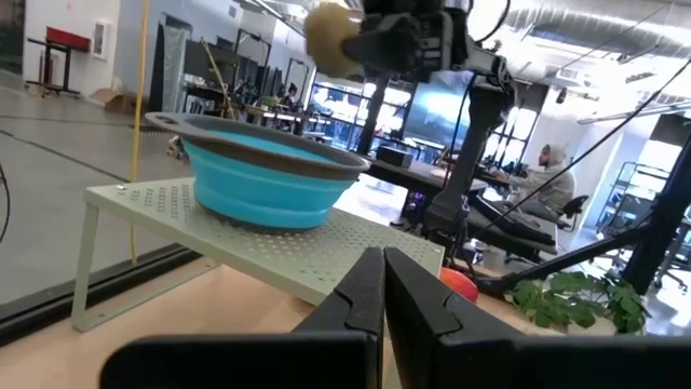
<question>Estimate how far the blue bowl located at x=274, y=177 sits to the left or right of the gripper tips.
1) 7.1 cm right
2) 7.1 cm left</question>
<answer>2)</answer>
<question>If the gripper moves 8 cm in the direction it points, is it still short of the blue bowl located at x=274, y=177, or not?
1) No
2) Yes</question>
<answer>2)</answer>
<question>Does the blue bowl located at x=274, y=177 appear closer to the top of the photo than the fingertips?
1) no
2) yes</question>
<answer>2)</answer>
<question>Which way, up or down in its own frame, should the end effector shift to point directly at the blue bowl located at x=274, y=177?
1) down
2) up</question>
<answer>1)</answer>
